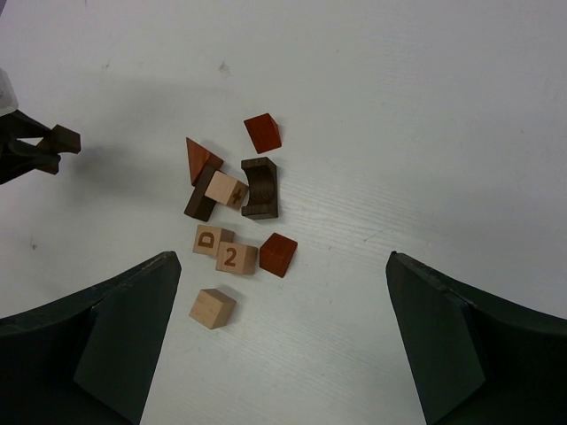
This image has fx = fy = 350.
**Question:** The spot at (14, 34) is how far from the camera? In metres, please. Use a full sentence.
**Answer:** The distance between the lens and the spot at (14, 34) is 0.579 m.

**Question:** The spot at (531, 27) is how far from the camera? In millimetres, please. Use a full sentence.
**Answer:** Along the camera's viewing axis, the spot at (531, 27) is 327 mm out.

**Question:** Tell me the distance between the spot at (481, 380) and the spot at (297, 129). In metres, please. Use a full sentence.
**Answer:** Going straight from the spot at (481, 380) to the spot at (297, 129) covers 0.333 m.

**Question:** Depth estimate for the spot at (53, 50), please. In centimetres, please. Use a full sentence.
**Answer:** The z-distance from the camera to the spot at (53, 50) is 53.9 cm.

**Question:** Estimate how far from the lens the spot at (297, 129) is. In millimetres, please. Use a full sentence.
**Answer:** The distance between the lens and the spot at (297, 129) is 384 mm.

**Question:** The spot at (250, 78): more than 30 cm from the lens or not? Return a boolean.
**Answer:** True

